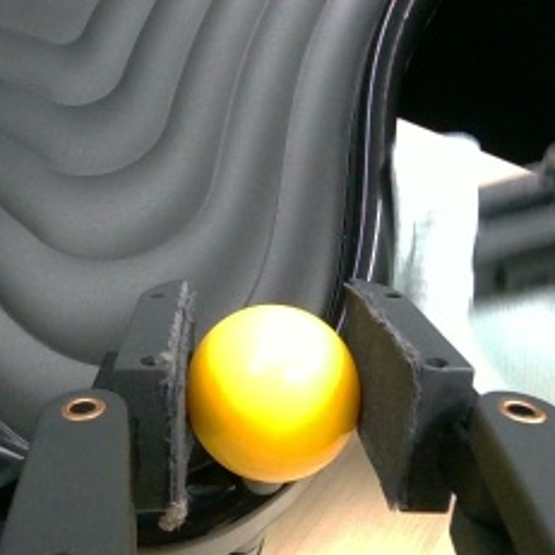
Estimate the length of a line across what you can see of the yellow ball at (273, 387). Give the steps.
Real size: about 2.9 cm
Endpoints: (273, 306), (273, 481)
Size in pixels = 481 - 306 = 175 px
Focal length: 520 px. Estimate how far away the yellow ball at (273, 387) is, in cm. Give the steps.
Depth = focal length * real size / size in pixels = 520 * 2.9 / 175 = 8.6 cm
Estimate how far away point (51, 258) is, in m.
0.142
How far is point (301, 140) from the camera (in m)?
0.171
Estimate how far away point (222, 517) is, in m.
0.094
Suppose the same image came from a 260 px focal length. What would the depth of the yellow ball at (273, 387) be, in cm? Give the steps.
Depth = focal length * real size / size in pixels = 260 * 2.9 / 175 = 4.3 cm
